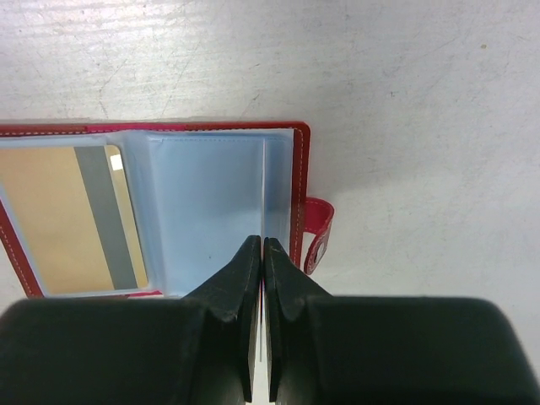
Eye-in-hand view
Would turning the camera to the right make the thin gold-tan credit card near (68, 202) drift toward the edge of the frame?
yes
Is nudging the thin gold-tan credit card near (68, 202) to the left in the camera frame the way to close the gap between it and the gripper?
no
